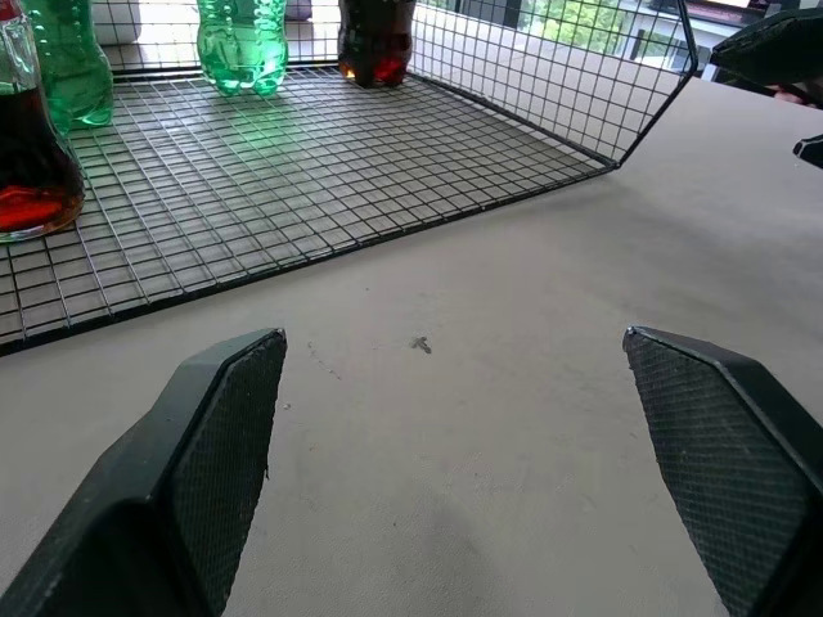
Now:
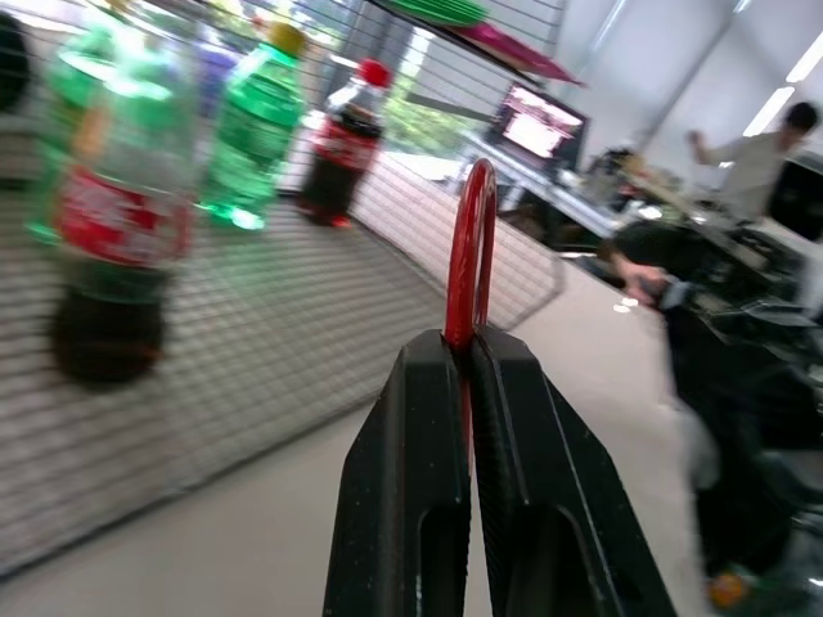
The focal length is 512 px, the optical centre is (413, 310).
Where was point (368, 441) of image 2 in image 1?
on the gripper
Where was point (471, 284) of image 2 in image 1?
moved
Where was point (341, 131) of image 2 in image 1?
out of view
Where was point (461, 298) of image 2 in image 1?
moved
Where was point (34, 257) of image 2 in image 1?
out of view
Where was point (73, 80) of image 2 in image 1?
out of view
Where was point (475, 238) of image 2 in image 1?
moved
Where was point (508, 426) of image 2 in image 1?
on the gripper
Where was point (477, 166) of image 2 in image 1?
moved
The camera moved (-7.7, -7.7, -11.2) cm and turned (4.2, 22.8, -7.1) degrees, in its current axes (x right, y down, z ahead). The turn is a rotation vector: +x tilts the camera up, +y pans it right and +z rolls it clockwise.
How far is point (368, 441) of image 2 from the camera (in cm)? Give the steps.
Match in image 1: it moves with the camera, so can't triangulate
Depth by eye ~ 6.9 cm
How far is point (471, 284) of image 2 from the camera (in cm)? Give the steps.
Match in image 1: it moved, so can't triangulate
Depth by eye ~ 9.1 cm
